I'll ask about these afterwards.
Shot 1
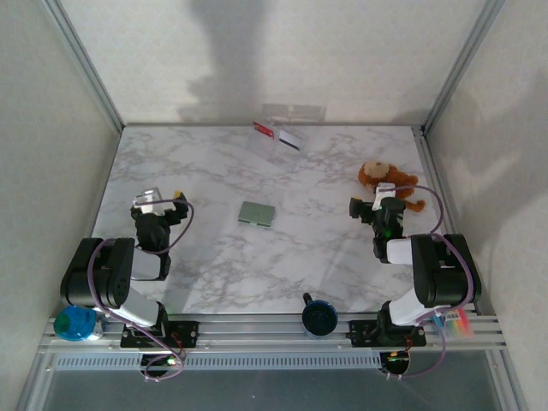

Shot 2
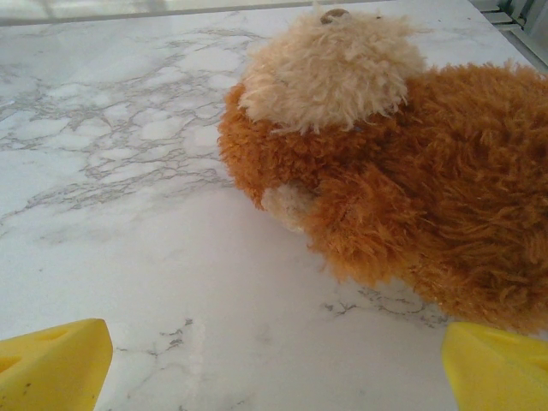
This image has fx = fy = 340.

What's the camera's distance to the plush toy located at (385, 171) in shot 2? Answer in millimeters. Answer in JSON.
{"answer_mm": 119}
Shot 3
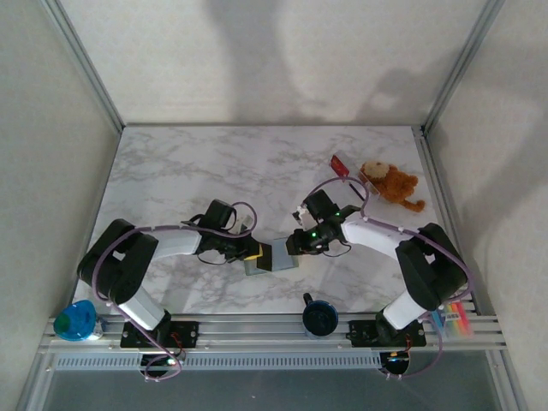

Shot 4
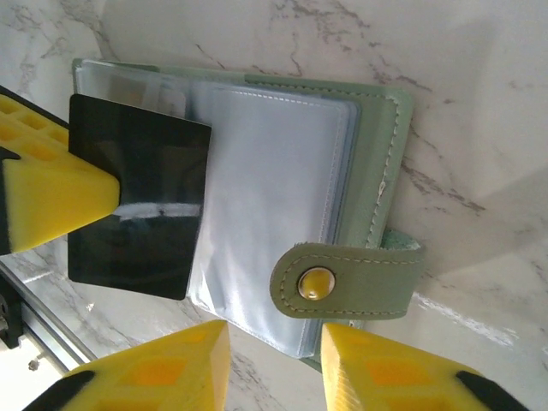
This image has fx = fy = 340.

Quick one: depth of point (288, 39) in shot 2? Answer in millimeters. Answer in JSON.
{"answer_mm": 139}
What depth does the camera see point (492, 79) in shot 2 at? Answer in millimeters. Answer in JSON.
{"answer_mm": 123}
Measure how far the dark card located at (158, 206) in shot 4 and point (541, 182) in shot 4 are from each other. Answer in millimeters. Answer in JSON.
{"answer_mm": 126}
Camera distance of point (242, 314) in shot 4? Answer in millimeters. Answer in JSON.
{"answer_mm": 146}
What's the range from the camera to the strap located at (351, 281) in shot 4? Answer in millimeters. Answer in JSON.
{"answer_mm": 91}
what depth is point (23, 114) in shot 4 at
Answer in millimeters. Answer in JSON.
{"answer_mm": 133}
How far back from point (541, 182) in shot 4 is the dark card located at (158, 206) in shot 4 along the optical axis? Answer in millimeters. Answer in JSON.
{"answer_mm": 54}
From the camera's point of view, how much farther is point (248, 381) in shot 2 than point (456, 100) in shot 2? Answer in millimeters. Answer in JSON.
{"answer_mm": 23}
